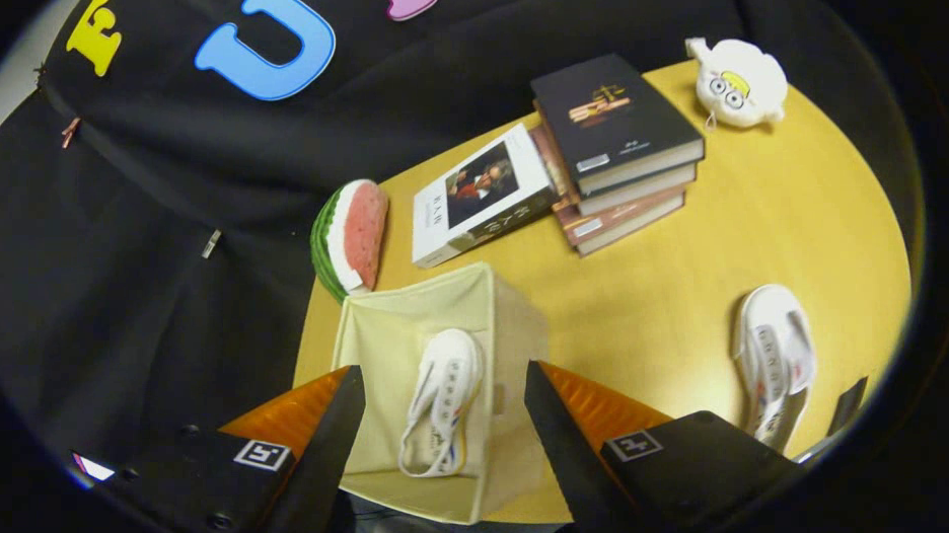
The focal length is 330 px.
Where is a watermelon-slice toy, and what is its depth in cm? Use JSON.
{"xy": [353, 237], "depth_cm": 57.0}
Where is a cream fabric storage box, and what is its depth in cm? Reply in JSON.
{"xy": [393, 333], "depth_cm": 39.7}
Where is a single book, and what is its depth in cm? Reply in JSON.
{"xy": [480, 197], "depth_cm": 48.8}
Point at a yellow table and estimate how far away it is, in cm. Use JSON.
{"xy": [698, 268], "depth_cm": 30.6}
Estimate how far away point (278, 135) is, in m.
0.728
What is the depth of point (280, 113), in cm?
68.0
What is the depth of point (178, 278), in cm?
80.6
